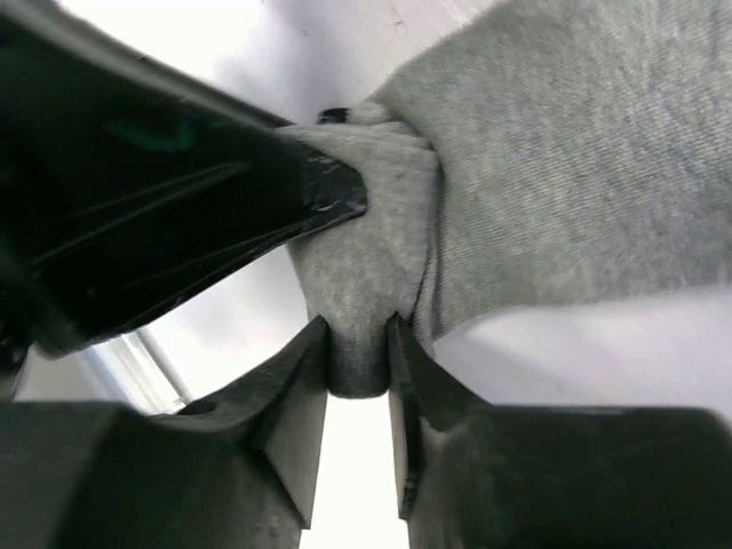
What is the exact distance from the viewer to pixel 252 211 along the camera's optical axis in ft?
0.38

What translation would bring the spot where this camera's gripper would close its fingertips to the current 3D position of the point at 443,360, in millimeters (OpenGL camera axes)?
(29, -13, -10)

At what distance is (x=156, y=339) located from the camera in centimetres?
27.7

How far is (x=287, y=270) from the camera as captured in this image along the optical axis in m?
0.19

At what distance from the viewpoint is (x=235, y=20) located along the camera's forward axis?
0.526 feet

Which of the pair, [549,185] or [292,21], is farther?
[292,21]

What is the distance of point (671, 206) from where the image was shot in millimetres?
103

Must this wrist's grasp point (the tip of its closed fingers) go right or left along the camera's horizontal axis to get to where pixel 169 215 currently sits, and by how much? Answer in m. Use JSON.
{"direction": "left", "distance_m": 0.044}

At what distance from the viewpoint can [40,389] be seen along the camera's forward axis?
446 mm

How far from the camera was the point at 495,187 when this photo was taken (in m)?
0.12

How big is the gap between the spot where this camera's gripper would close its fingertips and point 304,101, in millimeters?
80

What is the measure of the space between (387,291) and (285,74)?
0.281 ft

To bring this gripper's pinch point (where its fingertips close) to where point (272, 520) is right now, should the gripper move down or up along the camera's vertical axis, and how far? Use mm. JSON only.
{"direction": "down", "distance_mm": 23}

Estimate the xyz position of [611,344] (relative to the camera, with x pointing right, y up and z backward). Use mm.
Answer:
(65, -20, -124)

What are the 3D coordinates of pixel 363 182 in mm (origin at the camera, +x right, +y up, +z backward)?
(-3, 25, -125)

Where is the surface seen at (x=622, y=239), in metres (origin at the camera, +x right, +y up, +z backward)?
(0.061, 0.008, -0.110)

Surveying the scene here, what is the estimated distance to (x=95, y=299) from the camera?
0.10 meters

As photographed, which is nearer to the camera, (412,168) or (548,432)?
(548,432)

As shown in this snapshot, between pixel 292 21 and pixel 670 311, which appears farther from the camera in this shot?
pixel 292 21

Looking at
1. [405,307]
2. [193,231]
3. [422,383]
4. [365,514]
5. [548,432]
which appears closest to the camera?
[548,432]

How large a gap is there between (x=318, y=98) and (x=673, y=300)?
12.1 cm

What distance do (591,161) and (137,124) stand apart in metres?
0.10

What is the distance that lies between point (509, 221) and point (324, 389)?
71 millimetres

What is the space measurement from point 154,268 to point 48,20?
0.178 ft

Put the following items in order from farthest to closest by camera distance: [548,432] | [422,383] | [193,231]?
[193,231] → [422,383] → [548,432]

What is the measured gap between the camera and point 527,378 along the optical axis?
0.14 m

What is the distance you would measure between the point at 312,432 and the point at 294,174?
6.6 cm
